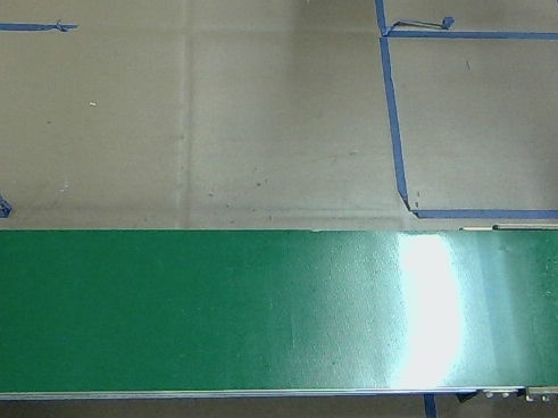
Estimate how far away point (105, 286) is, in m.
0.744
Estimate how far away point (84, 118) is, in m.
0.908
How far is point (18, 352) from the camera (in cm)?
71.2
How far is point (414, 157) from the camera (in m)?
0.902
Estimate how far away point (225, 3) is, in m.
0.995
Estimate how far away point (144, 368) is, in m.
0.706
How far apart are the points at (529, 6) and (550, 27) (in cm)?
4.1
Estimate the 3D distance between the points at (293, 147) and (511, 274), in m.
0.270
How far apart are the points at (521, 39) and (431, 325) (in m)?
0.418
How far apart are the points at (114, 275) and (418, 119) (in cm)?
40.2
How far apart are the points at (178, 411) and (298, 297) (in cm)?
16.0
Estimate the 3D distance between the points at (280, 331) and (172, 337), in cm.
9.9
